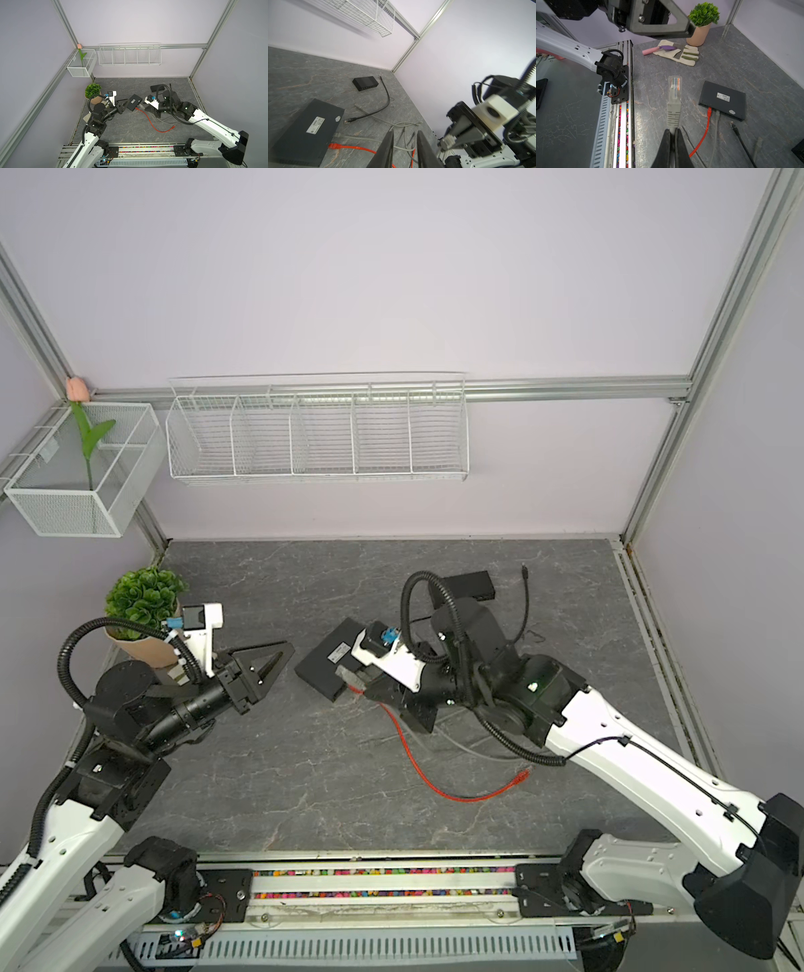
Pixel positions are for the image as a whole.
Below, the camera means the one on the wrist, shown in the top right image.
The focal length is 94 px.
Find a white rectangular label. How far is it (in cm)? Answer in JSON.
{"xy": [723, 97], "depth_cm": 36.8}
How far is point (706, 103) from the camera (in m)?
0.359
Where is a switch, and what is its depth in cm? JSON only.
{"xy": [739, 102], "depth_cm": 35.4}
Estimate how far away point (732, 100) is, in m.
0.358
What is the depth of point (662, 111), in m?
0.377
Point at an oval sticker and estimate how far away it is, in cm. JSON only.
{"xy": [732, 112], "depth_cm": 33.7}
